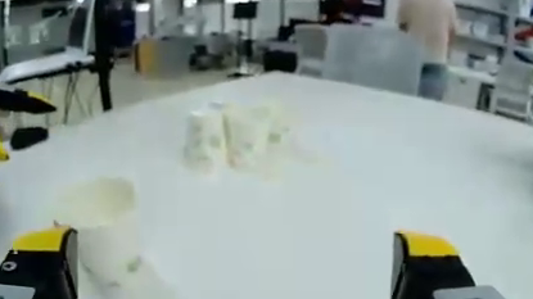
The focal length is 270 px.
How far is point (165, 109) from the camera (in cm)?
71.4
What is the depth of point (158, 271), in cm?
21.8
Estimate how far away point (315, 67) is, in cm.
213.0
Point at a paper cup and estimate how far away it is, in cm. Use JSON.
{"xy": [206, 143], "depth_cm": 39.8}
